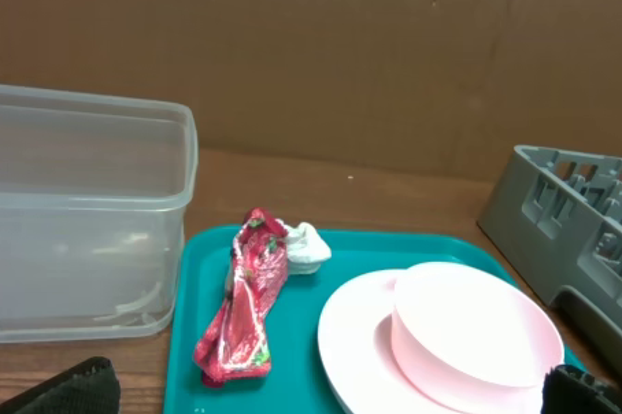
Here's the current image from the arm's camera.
Is the gripper's left side, from the camera's view, the side facing the crumpled red wrapper?
Answer:
yes
Scanning this photo from top to bottom, which do you reach first, the white tissue or the crumpled red wrapper?
Answer:
the white tissue
Camera's-eye view: which sideways move, left or right, would risk hitting the crumpled red wrapper?
Answer:
left
